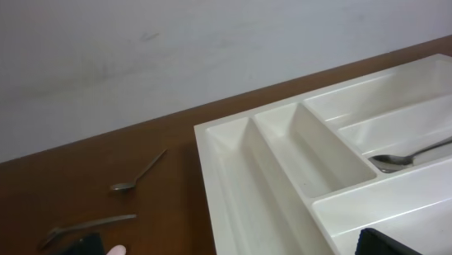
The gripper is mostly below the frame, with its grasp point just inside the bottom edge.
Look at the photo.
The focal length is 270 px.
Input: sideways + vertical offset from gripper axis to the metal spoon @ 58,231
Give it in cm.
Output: left by 24.3 / down by 19.3
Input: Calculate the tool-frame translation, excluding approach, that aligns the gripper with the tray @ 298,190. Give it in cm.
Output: right by 6.6 / down by 8.1
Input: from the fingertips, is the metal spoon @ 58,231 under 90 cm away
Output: Yes.
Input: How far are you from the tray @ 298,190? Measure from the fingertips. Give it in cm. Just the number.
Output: 18.3
